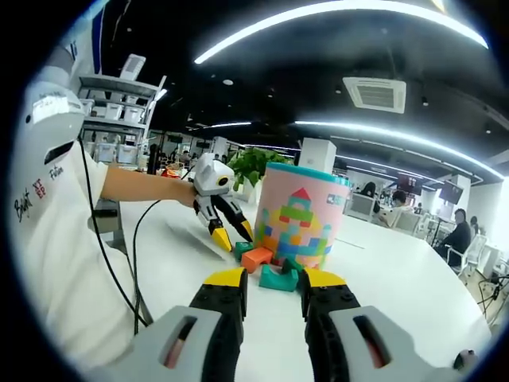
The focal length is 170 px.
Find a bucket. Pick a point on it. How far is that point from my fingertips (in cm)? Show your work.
Where the fingertips would meet: at (281, 261), depth ~ 12.8 cm
Bucket: at (302, 215), depth ~ 30.4 cm
Ahead = object depth - fingertip depth = 30.4 - 12.8 = 17.6 cm
Right of the fingertips ~ 5.4 cm
Down from the fingertips ~ -1.6 cm
Total distance = sqrt(ahead**2 + right**2 + down**2) = sqrt(17.6**2 + 5.4**2 + (-1.6)**2) = 18.5 cm
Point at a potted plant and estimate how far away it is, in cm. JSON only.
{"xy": [254, 166], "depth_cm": 77.5}
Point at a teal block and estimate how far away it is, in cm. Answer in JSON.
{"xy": [279, 278], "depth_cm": 25.0}
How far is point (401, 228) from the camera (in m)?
1.78
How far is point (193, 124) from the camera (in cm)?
503.7
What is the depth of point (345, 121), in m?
3.54
